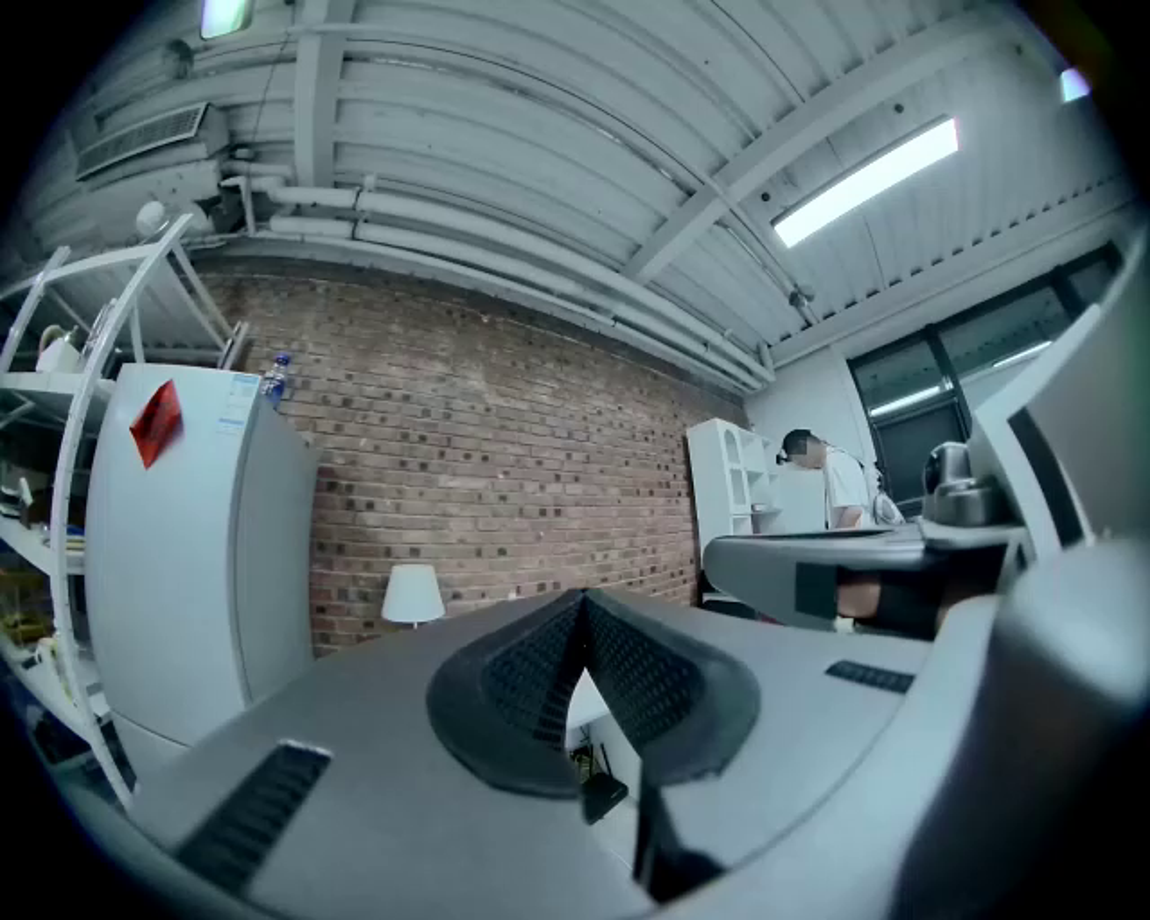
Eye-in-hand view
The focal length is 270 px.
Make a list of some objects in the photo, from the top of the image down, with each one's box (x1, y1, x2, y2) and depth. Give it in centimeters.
white bookshelf: [686, 419, 780, 552]; 171.8 cm
white lamp: [383, 564, 446, 627]; 74.9 cm

